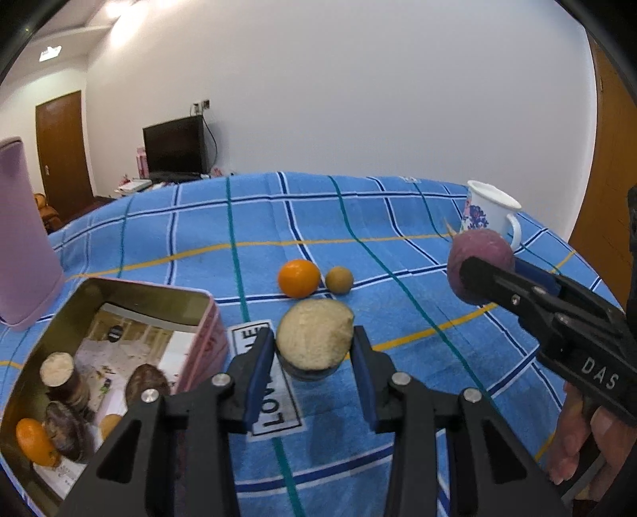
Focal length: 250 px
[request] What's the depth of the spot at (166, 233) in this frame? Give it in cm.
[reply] The spot at (166, 233) sits about 26.2 centimeters away.
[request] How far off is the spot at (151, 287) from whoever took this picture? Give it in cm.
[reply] 15.5 centimeters from the camera.
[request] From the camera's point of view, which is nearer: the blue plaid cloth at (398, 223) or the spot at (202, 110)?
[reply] The blue plaid cloth at (398, 223) sits closer.
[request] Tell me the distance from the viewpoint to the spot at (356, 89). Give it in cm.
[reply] Depth: 98.8 centimeters.
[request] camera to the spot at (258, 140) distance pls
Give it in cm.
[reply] Roughly 135.8 centimeters.
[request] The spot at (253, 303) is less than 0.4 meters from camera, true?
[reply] Yes
